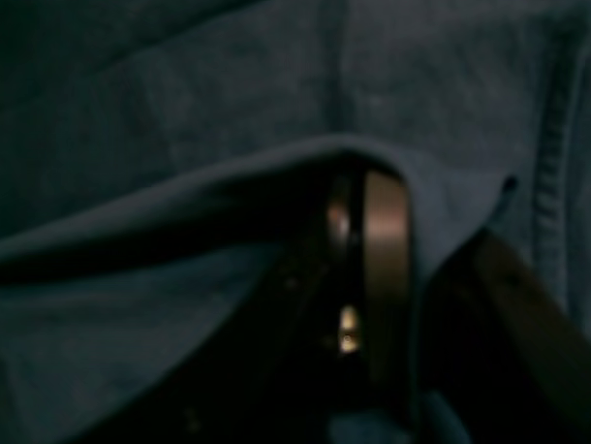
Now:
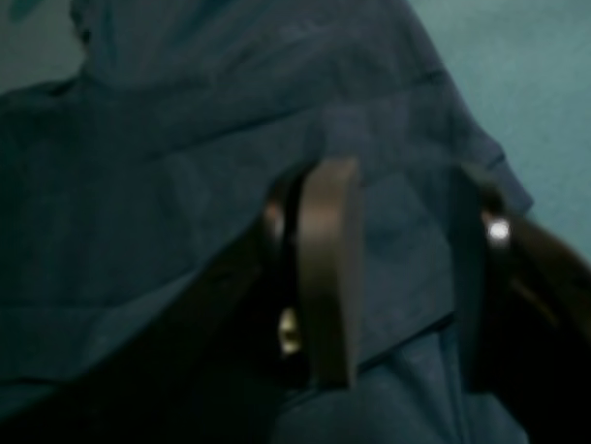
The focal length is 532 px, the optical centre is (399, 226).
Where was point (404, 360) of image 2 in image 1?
hidden
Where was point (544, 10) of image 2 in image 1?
out of view
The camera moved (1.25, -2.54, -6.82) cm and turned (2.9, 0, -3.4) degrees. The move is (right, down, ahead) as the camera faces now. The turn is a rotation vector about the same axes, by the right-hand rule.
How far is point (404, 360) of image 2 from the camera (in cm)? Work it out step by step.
Same point in image 1: hidden, so can't triangulate
Estimated depth ≈ 20.6 cm
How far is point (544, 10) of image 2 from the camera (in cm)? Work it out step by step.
Same point in image 1: out of view, so can't triangulate
Estimated depth ≈ 24.0 cm
